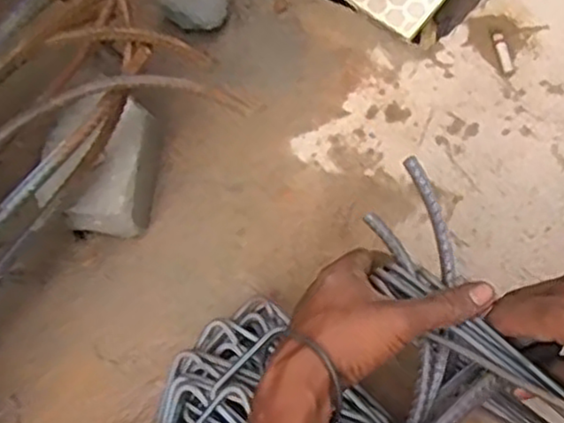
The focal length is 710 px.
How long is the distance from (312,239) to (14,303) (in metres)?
0.240

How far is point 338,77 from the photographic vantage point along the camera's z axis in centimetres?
62.4

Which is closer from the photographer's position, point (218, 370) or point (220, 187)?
point (218, 370)

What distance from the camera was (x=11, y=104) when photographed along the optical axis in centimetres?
63.6

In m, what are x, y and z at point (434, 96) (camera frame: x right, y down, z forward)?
(0.131, -0.099, 0.605)

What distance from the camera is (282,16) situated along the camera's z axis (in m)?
0.652

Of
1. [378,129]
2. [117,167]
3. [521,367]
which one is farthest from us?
[378,129]

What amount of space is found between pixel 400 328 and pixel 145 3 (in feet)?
1.396

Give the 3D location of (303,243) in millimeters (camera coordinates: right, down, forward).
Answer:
(18, 26, 568)

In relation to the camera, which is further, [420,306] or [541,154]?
[541,154]

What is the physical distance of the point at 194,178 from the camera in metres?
0.600

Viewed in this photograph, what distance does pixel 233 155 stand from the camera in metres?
0.606

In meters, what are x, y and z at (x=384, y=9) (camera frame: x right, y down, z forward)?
(0.092, -0.179, 0.634)

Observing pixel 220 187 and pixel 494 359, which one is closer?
pixel 494 359

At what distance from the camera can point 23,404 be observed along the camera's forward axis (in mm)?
544

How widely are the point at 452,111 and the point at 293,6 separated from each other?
0.176 meters

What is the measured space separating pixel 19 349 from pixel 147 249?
0.404 feet

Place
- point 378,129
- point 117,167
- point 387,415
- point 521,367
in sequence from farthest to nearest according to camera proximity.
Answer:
1. point 378,129
2. point 117,167
3. point 387,415
4. point 521,367

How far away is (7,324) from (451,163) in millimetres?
378

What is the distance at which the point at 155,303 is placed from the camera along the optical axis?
56.4cm

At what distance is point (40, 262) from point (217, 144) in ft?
0.562

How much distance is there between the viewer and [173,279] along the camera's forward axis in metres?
0.569

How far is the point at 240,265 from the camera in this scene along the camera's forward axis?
1.862 ft
